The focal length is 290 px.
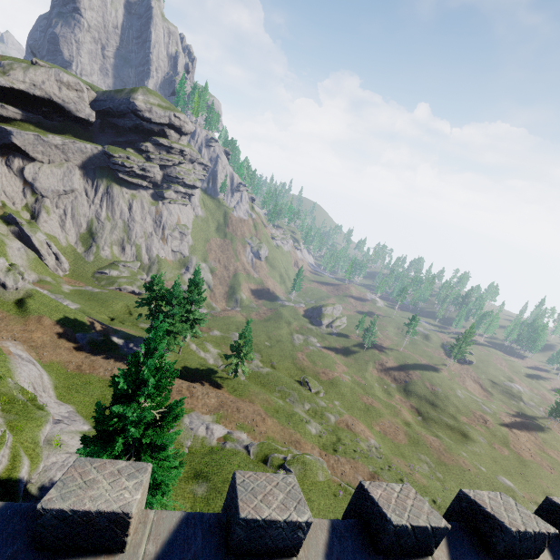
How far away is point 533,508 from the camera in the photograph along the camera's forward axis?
43710mm

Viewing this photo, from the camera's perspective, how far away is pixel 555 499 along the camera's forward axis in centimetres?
775

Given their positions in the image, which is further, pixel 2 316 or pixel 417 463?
pixel 417 463

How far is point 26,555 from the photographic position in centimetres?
449

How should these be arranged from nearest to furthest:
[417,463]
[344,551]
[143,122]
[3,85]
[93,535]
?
[93,535]
[344,551]
[417,463]
[3,85]
[143,122]

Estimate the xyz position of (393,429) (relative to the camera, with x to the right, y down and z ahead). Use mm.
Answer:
(20360, 26894, 51850)

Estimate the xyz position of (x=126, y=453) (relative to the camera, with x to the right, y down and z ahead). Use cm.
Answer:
(-705, 799, 1345)

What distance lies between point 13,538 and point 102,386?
33914 mm

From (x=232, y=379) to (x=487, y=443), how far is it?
52189 mm

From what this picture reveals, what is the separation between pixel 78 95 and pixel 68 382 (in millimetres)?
65174

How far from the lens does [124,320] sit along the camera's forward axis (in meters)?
53.7

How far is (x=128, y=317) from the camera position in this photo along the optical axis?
182 ft

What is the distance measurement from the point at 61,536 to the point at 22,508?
113 centimetres

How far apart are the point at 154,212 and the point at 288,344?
50.2 metres

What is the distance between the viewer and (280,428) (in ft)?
124

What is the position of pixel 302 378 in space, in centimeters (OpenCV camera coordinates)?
(437, 1884, 5562)

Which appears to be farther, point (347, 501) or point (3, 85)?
point (3, 85)

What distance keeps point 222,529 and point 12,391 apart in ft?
79.3

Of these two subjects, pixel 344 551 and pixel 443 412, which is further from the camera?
pixel 443 412

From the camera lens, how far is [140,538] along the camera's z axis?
503cm

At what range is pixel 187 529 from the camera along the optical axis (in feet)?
17.5

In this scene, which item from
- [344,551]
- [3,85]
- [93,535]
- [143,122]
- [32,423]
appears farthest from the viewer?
[143,122]

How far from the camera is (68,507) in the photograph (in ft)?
14.3
